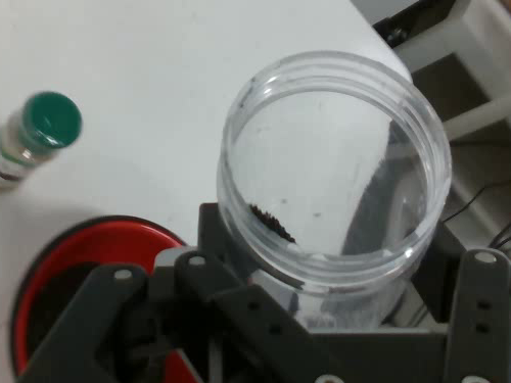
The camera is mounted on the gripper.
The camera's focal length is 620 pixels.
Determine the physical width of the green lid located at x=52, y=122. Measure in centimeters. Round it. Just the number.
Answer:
3
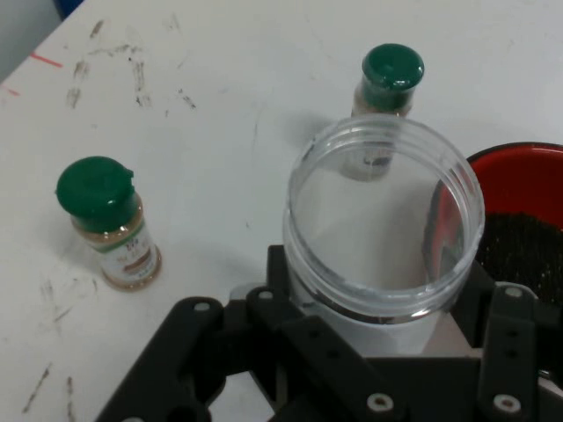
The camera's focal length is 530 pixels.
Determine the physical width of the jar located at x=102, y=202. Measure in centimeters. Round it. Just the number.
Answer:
3
